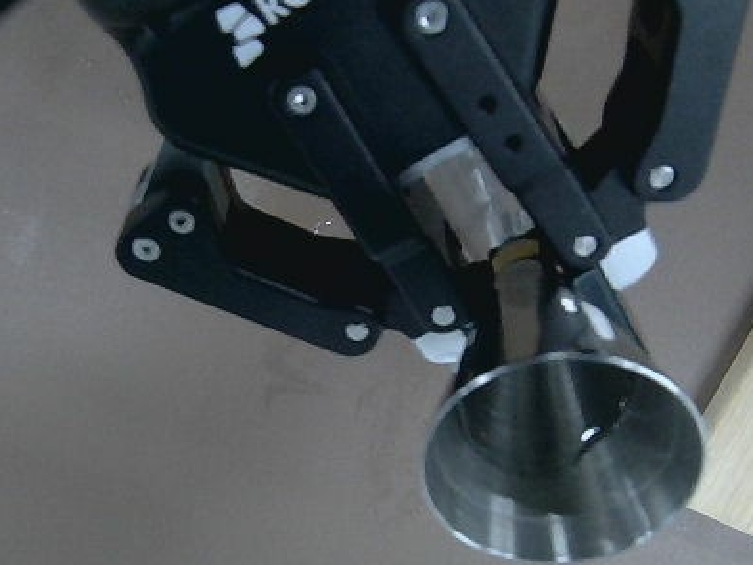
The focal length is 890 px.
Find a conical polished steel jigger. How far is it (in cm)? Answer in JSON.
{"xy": [566, 449], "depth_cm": 19.0}
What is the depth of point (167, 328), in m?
0.437
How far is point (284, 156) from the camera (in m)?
0.181
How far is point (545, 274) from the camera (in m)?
0.201
